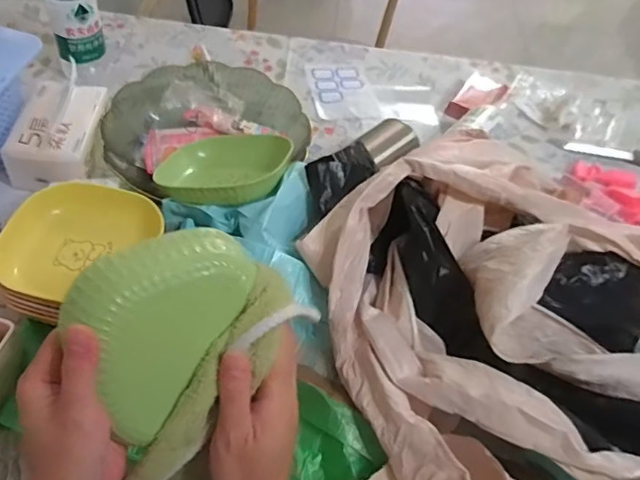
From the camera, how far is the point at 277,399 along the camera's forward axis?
327 millimetres

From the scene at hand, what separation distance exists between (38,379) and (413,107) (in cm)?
61.9

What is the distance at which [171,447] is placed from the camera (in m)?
0.31

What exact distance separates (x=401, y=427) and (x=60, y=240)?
0.36 m

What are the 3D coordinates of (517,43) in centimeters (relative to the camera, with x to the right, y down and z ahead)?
(89.2, -91.9, 253.1)

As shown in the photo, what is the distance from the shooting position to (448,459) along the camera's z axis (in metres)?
0.38

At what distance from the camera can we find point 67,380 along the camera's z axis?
0.867 feet

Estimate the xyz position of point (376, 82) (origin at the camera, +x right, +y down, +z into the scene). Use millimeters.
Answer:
(78, -234, 769)

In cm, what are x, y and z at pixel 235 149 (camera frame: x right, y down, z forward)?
(-10.4, -10.9, 59.5)

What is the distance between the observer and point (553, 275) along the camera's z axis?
0.46m

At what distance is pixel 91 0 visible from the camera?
0.60m

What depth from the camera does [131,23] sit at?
2.482ft

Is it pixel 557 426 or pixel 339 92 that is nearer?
pixel 557 426

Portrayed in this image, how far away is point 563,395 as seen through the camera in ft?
1.64

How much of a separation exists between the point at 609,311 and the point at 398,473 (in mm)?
236

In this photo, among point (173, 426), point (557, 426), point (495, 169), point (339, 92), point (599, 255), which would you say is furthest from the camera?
point (339, 92)

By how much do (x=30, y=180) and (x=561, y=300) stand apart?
1.796 feet

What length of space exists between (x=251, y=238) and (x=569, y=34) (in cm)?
238.0

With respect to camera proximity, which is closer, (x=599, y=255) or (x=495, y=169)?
(x=599, y=255)

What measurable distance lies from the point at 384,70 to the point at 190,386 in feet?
2.04

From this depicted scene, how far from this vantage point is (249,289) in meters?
0.33

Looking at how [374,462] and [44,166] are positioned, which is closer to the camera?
[374,462]

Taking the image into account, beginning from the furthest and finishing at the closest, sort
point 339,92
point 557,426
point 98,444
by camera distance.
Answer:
point 339,92 > point 557,426 > point 98,444
